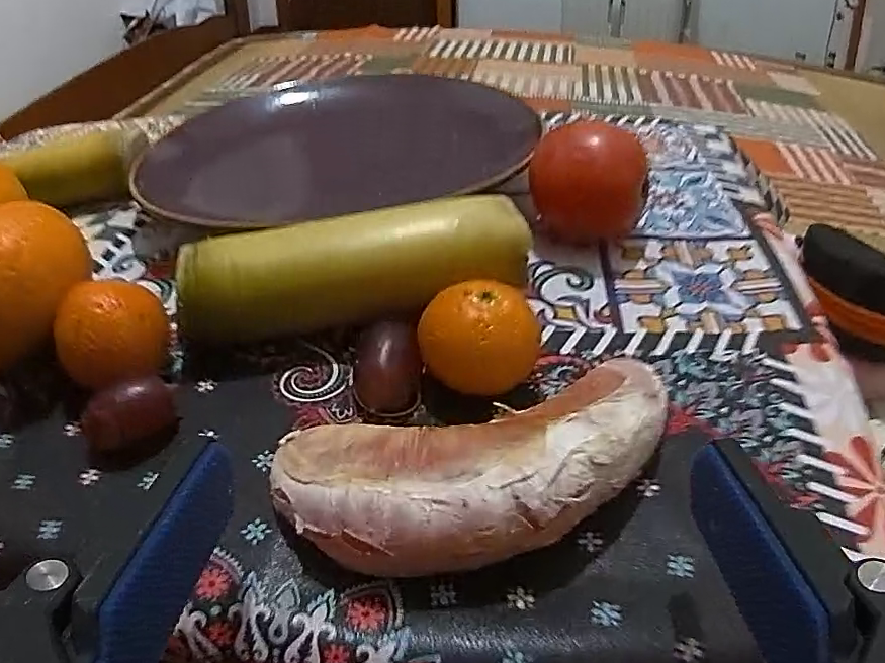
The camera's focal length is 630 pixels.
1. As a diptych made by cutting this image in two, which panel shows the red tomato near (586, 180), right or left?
Right.
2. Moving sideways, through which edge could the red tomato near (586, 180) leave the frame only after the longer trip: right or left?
Left.
